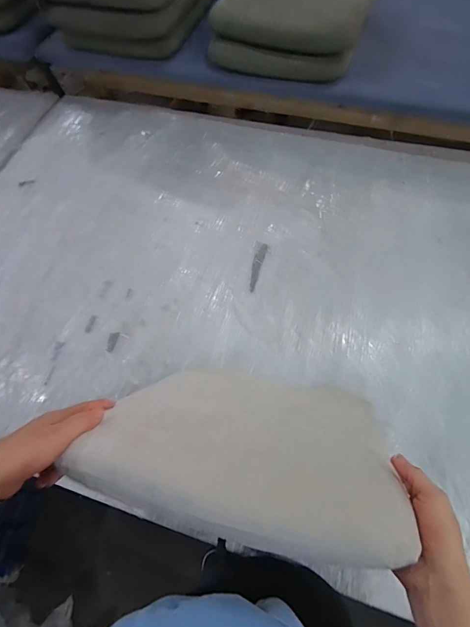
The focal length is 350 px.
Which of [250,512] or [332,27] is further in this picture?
[332,27]

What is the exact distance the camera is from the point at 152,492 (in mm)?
388

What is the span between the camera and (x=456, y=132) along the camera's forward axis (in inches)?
40.41

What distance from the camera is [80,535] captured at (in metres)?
1.25

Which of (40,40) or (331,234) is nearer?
(331,234)

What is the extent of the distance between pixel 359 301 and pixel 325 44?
74.4cm

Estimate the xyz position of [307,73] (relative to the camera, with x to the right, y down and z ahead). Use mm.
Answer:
(220, -724, 1032)

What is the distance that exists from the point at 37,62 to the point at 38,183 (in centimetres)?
54.8

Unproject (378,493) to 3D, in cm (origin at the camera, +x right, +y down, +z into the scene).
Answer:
(16.3, 20.4, 39.0)

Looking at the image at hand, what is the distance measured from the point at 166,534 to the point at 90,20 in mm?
1766

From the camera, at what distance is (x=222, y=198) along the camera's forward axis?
1048 millimetres

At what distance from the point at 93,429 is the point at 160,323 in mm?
463

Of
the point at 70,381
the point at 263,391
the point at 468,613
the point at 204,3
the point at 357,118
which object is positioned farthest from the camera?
the point at 204,3

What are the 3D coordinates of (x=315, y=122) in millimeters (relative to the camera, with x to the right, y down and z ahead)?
(268, -630, 1126)

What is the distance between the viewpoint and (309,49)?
987 mm

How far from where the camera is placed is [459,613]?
31.5cm

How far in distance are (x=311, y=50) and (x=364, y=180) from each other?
1.314 feet

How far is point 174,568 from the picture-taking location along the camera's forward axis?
1.20 metres

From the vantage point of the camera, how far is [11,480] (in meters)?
0.38

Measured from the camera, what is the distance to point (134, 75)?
1.29 m

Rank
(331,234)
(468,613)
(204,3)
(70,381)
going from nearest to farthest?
(468,613) → (70,381) → (331,234) → (204,3)

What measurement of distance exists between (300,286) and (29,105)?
1.22 metres

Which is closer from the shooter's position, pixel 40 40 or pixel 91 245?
pixel 91 245
